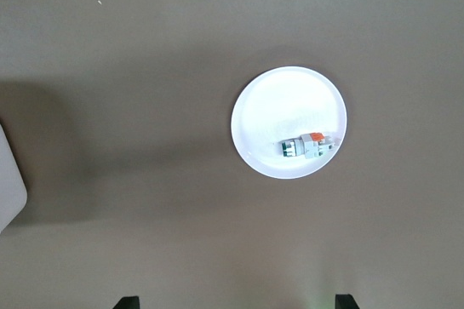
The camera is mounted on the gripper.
The white plate at (290, 102) is roughly seven inches across.
The scene depth at the white plate at (290, 102) is twenty-one inches.
